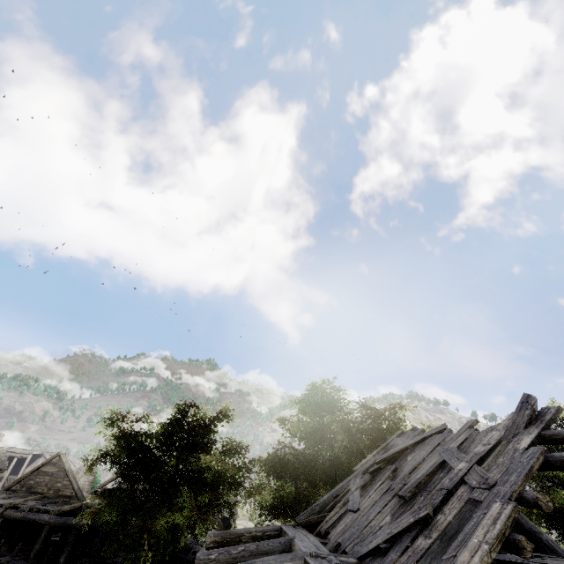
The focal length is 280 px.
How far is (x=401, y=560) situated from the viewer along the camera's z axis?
4.59 m

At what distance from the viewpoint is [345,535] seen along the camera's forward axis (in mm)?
6707

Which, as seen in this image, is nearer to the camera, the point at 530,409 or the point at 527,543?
the point at 527,543

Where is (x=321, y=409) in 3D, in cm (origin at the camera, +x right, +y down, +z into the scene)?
(233, 758, 1678)

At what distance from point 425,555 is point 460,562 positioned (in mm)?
880

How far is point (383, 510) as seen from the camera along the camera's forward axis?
6504 mm

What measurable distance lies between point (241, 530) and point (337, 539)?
361 cm

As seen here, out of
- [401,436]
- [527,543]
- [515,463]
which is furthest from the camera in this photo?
[401,436]

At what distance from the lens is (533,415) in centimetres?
550

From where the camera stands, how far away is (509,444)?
5316 millimetres

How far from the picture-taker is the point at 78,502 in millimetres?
21688

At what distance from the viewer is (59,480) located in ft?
76.5

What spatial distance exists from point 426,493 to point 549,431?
103 inches

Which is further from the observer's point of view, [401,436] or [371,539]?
[401,436]

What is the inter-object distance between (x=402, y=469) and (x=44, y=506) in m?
27.2

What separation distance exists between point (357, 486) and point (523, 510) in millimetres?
17032

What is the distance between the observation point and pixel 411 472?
7.20 metres

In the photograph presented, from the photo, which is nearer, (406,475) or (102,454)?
(406,475)

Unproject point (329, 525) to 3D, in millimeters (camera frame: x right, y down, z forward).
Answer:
(1299, 6713, 7770)

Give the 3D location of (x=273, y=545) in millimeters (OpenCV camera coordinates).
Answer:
(-209, 6566, 7039)

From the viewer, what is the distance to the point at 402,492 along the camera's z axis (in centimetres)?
634

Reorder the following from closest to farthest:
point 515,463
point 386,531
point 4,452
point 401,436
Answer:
point 515,463 < point 386,531 < point 401,436 < point 4,452

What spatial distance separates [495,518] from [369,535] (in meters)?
3.17
